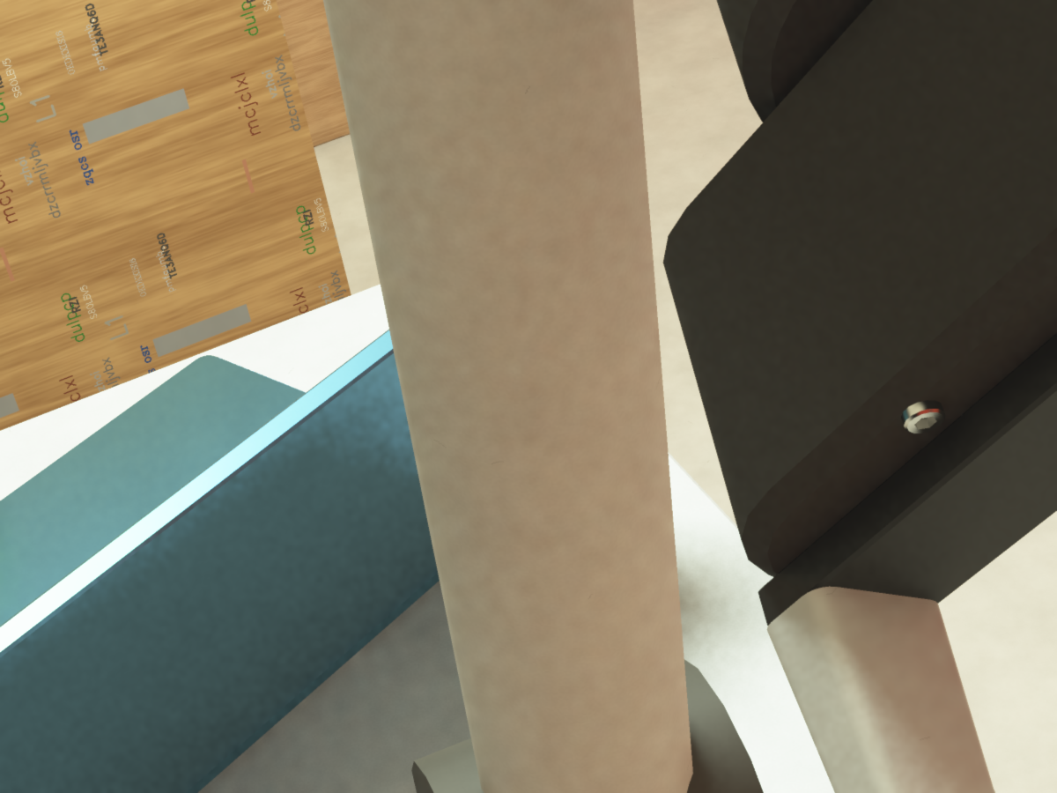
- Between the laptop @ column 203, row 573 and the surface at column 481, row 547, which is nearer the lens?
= surface at column 481, row 547
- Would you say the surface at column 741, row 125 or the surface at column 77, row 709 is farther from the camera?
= surface at column 741, row 125
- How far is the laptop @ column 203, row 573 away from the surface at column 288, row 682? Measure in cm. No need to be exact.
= 14
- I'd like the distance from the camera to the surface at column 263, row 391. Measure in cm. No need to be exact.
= 99
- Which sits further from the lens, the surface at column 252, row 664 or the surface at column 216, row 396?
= surface at column 216, row 396
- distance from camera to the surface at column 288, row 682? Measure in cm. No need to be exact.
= 81
